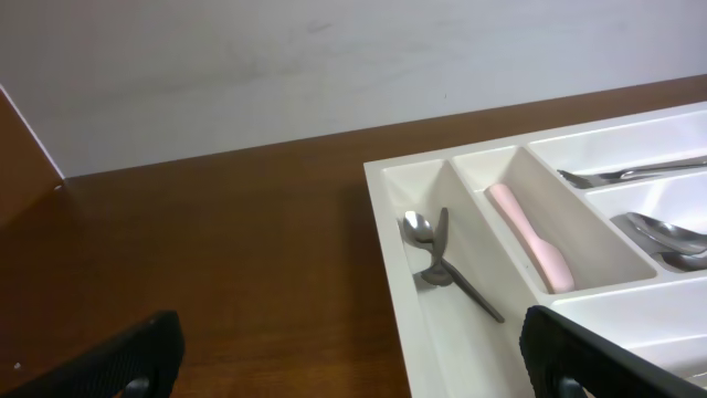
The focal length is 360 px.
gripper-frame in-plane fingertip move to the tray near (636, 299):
right: 175 millimeters / down: 80 millimeters
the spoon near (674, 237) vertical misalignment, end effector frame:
down: 80 millimeters
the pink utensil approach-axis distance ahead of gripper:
164 millimeters
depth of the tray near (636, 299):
220 millimeters
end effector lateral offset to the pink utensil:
right: 164 millimeters
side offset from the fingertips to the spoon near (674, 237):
right: 256 millimeters
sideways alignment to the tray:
right: 175 millimeters
